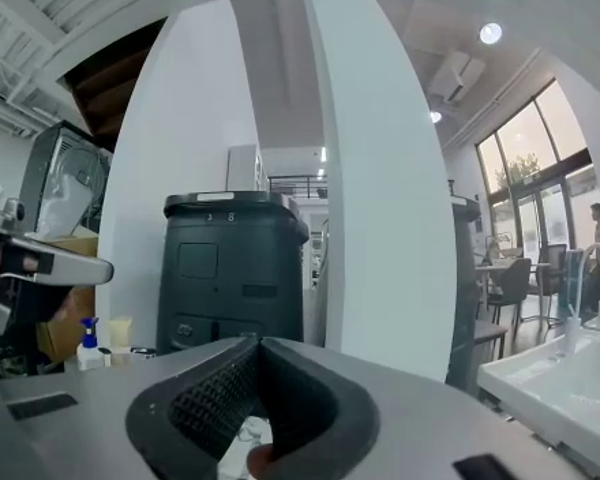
Estimate how far from the lens pixel <225, 197> is. I need it in cm.
=> 62.5 centimeters.
Give the pixel coordinates of a white pillar. If it isn't there, say 'can't see it'.
=> <368, 168>
If I'm looking through this camera, how far away is the blue-capped spray bottle, in cm? If it isn't there, say 'can't see it'.
=> 23.7 centimeters.
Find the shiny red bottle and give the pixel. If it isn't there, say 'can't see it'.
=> can't see it
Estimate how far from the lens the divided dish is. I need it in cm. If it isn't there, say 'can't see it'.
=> can't see it
Point to a dark bin. If it isn't there, say 'can't see it'.
=> <229, 262>
